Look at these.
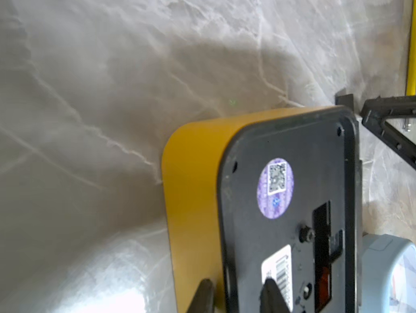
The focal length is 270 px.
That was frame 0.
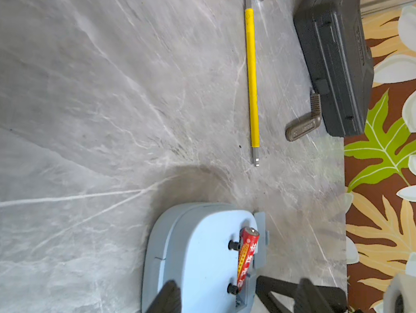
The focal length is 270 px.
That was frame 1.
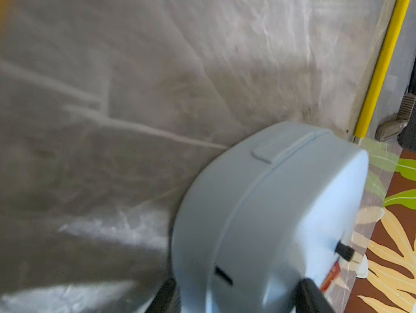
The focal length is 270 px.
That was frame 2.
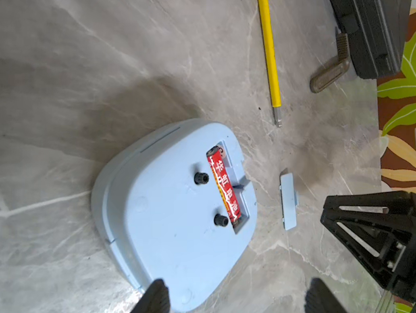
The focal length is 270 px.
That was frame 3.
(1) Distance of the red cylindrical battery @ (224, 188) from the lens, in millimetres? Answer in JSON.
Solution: {"value_mm": 174}
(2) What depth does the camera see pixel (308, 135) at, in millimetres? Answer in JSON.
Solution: {"value_mm": 325}
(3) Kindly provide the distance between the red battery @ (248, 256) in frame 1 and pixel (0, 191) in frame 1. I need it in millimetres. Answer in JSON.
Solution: {"value_mm": 162}
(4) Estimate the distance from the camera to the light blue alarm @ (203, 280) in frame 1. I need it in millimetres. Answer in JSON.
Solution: {"value_mm": 184}
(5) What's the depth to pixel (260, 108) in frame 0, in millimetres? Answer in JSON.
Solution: {"value_mm": 151}
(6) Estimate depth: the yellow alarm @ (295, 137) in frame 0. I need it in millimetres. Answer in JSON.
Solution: {"value_mm": 113}
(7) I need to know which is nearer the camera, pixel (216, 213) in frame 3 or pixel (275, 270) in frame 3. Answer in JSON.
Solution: {"value": "pixel (216, 213) in frame 3"}
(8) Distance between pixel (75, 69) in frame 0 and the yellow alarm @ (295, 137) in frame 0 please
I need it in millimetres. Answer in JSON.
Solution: {"value_mm": 86}
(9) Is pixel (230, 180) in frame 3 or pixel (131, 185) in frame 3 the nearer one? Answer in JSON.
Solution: {"value": "pixel (131, 185) in frame 3"}
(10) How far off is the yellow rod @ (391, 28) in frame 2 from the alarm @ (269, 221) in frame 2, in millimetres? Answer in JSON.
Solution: {"value_mm": 215}
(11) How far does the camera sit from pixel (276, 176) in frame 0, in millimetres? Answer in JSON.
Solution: {"value_mm": 109}
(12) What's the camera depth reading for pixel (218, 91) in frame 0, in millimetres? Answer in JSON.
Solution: {"value_mm": 132}
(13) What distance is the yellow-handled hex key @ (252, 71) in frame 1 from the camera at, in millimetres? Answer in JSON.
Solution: {"value_mm": 288}
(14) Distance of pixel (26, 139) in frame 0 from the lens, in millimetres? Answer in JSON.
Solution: {"value_mm": 92}
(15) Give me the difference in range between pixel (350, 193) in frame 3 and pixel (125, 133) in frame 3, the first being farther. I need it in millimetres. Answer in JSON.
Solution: {"value_mm": 261}
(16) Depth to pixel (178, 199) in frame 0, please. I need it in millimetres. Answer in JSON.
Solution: {"value_mm": 110}
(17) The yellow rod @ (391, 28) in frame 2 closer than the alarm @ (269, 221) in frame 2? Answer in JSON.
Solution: {"value": false}
